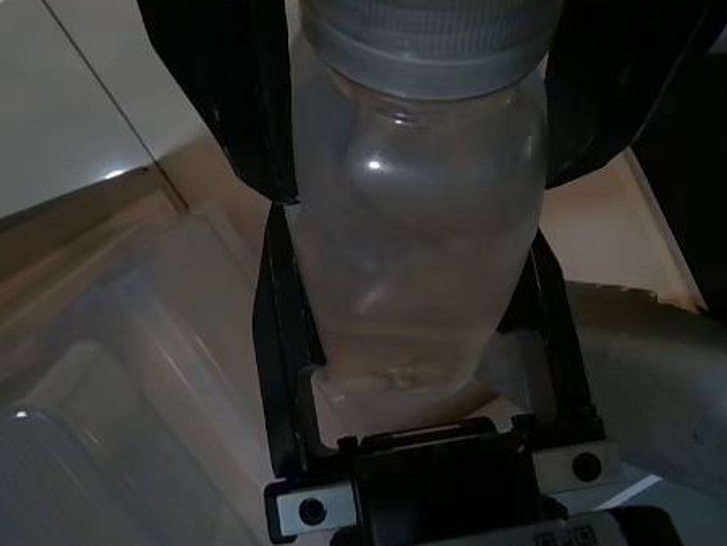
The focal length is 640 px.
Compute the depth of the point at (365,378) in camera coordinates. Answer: 0.17m
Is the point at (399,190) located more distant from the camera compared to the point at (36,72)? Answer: no
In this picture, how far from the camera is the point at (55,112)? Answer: 0.81m
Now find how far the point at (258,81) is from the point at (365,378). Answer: 0.11m
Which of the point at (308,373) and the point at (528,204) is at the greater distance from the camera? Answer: the point at (308,373)
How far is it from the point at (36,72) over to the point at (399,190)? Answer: 0.85m
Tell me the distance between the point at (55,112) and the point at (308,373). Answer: 0.79m
